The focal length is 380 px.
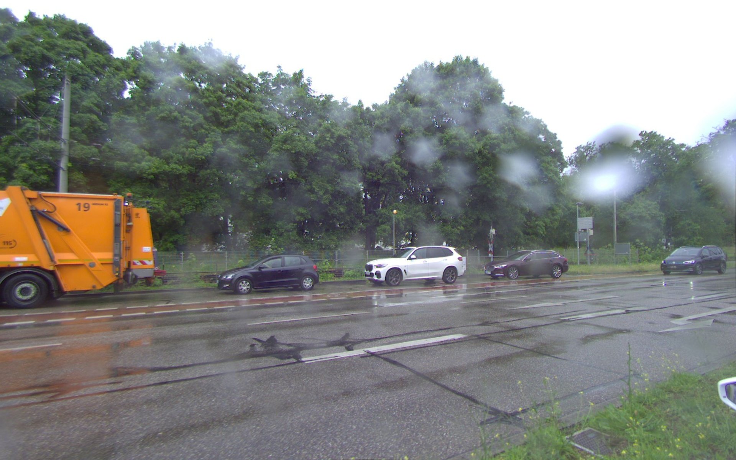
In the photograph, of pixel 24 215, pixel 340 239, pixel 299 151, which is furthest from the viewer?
pixel 299 151

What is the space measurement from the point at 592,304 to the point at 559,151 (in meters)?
47.5

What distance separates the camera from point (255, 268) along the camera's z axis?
558 inches

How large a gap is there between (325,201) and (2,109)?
2181cm

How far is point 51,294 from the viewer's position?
1098 centimetres

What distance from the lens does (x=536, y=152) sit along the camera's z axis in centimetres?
4441

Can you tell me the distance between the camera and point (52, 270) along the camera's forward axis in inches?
439

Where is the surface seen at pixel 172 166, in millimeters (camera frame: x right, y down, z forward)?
(-13070, -4208, 24840)

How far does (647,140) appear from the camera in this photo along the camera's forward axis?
6022 cm

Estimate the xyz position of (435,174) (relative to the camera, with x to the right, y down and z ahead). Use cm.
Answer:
(588, -508, 3440)

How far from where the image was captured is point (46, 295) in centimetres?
1090

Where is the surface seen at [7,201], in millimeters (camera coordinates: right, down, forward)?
(-10161, -829, 10549)

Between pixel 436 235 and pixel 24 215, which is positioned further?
pixel 436 235

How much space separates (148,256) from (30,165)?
15635 millimetres

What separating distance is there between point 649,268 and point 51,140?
130 ft

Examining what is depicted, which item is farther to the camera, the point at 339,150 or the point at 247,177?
the point at 339,150

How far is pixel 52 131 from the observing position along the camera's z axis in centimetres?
2255

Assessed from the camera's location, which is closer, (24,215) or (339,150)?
(24,215)

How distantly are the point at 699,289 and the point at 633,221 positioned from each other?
49877mm

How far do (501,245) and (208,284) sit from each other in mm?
33040

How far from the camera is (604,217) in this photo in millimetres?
59133

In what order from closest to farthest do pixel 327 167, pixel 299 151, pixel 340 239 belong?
pixel 327 167
pixel 340 239
pixel 299 151

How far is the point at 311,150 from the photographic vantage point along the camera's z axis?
30.1 metres
